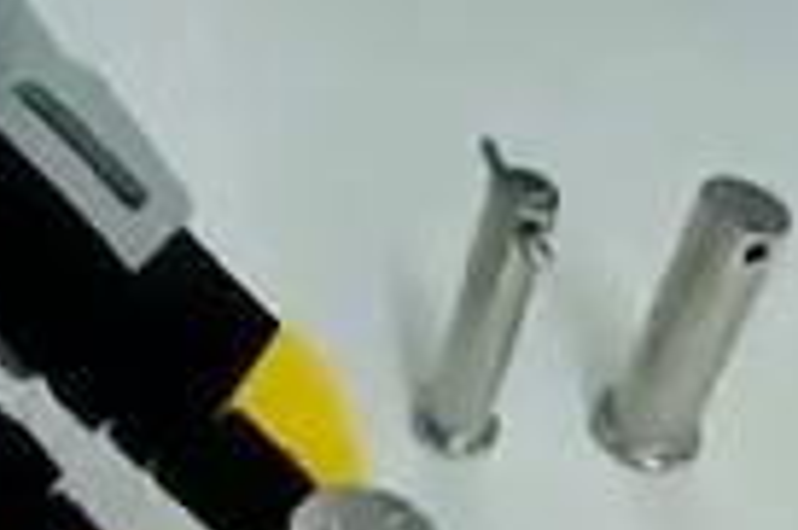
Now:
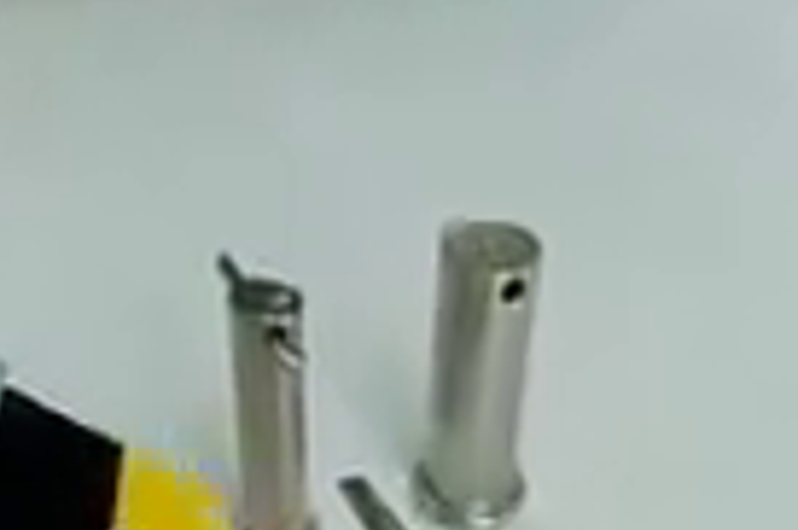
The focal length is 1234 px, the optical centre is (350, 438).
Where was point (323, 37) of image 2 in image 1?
out of view
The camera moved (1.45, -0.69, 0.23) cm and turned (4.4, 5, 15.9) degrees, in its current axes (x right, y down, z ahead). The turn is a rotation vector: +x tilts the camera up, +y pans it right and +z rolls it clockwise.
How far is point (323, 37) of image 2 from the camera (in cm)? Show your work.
Match in image 1: out of view, so can't triangulate
Estimated depth: about 48.6 cm
